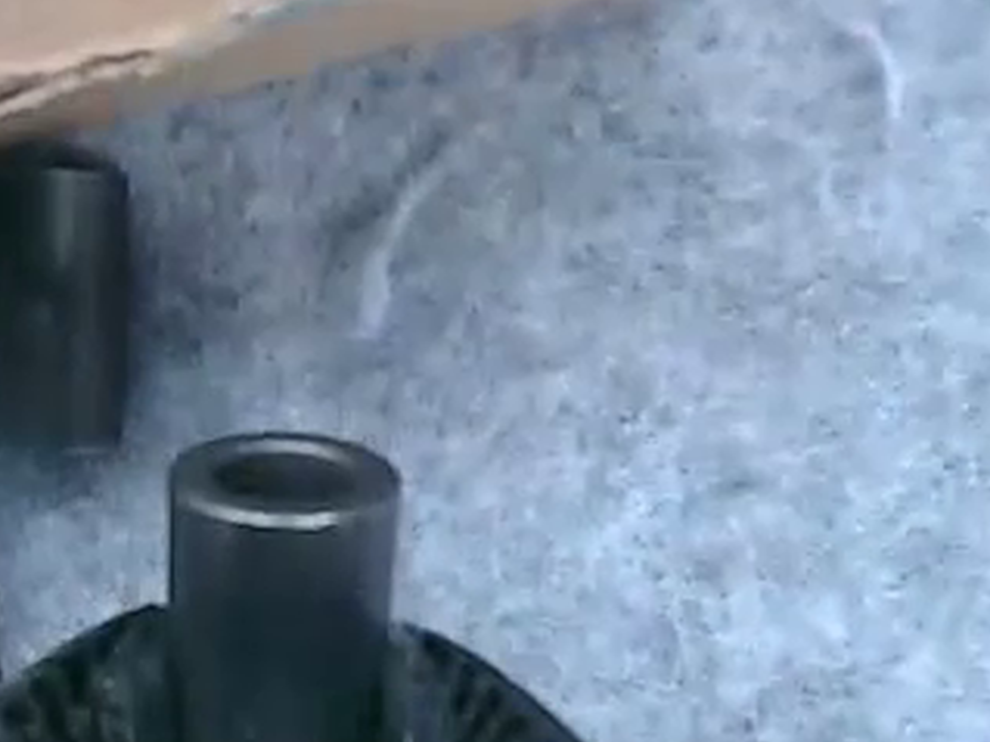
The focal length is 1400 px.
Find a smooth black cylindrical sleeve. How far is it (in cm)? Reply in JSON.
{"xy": [283, 516], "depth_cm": 11.0}
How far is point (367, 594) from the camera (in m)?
0.11
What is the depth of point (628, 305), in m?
0.17
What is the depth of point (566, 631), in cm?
17.4
